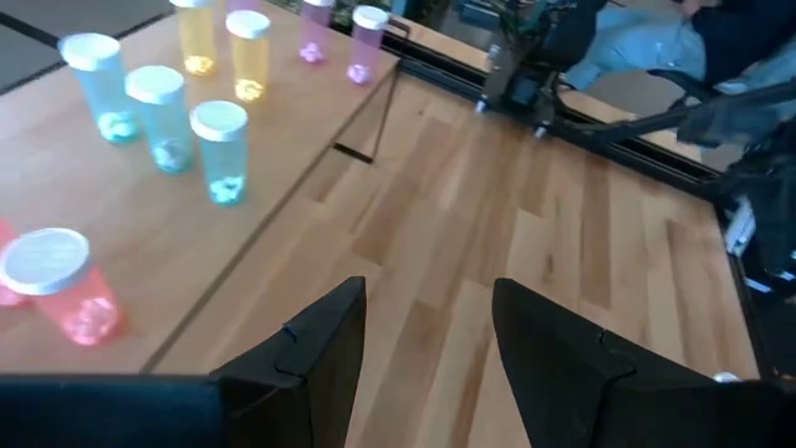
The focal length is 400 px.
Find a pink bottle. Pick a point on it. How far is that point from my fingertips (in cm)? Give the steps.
Where the fingertips would meet: at (438, 297), depth ≈ 11.0 cm
Pink bottle: at (47, 271), depth ≈ 14.2 cm
Ahead = object depth − fingertip depth = 14.2 − 11.0 = 3.2 cm
Right of the fingertips ≈ -13.6 cm
Down from the fingertips ≈ -0.3 cm
Total distance = √(ahead² + right² + down²) = √(3.2² + (-13.6)² + (-0.3)²) = 14.0 cm
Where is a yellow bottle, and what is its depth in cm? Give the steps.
Pixel: (246, 24)
Edge pixels: (231, 56), (268, 56)
Size in the image = 268 − 231 = 37 px
True size ≈ 2.5 cm
Depth = focal length × true size / size in the image = 400 × 2.5 / 37 = 27.0 cm
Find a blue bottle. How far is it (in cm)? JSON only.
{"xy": [90, 49], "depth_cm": 21.9}
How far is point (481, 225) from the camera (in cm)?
49.6
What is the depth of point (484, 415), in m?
0.355
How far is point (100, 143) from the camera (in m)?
0.253
